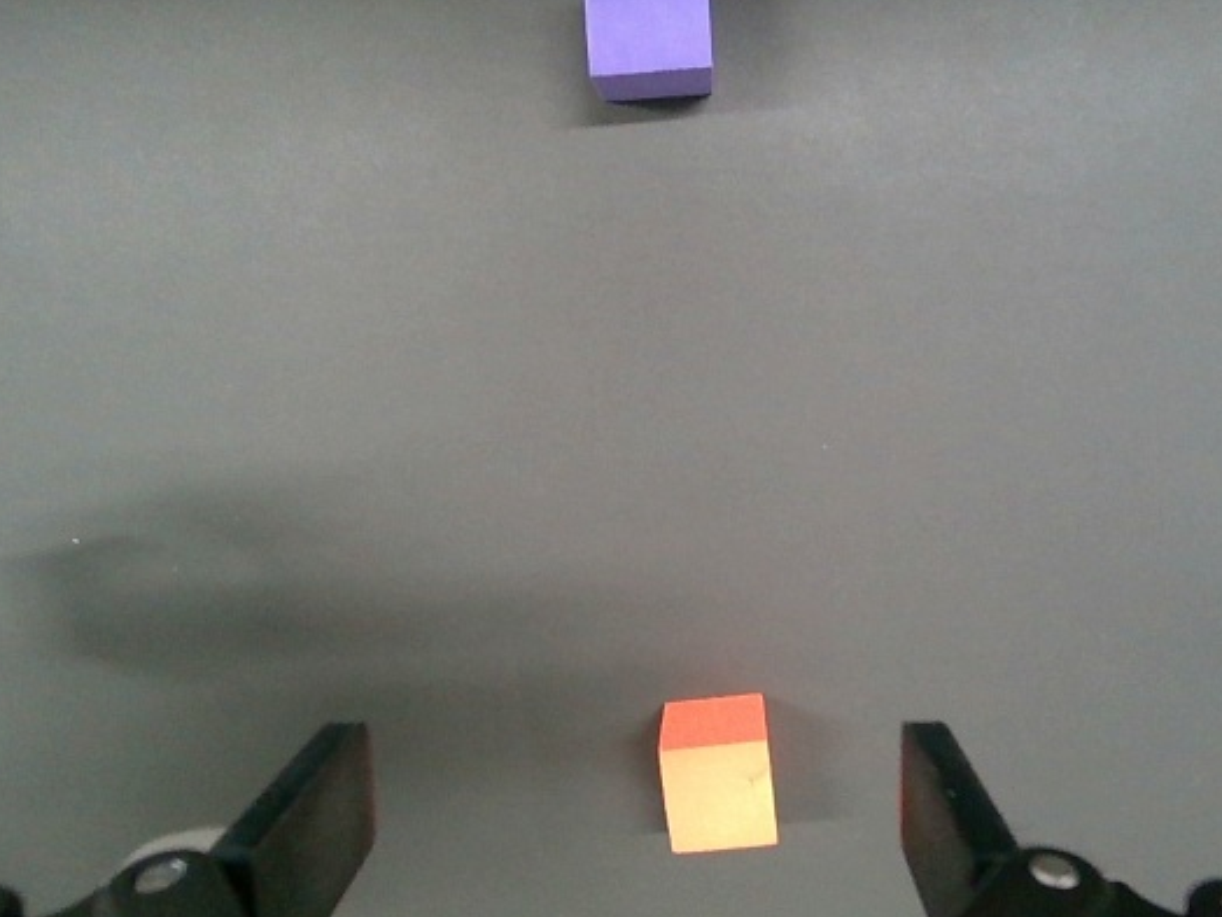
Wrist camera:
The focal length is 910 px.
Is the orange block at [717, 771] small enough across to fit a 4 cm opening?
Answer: no
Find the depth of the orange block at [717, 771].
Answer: 50.3 cm
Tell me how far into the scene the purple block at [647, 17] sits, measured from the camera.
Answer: 44.0 cm
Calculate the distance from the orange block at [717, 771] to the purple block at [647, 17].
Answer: 39.9 cm
